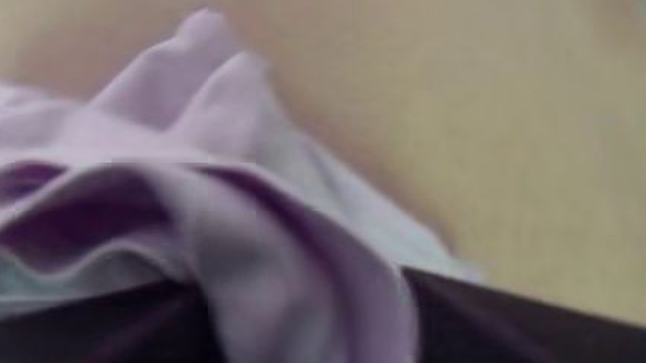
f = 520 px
The range from the camera to the spot at pixel (481, 97) is 292 mm.
From the viewpoint of this photo, the spot at pixel (336, 41) is 261 mm away.
Seen from the camera, of the spot at pixel (321, 229) and the spot at pixel (557, 252) the further one is the spot at pixel (557, 252).
The distance from the camera to the spot at pixel (517, 253) is 263 mm.
Seen from the camera, the spot at pixel (469, 98) lies at a depth of 287 mm.
As the crow flies, the spot at pixel (469, 98) to the spot at pixel (336, 41) is 85 mm.
The 3D distance between the spot at pixel (481, 97) and the spot at pixel (321, 229) comes to 203 mm.
The range from the camera to the spot at pixel (607, 244) is 299 mm.
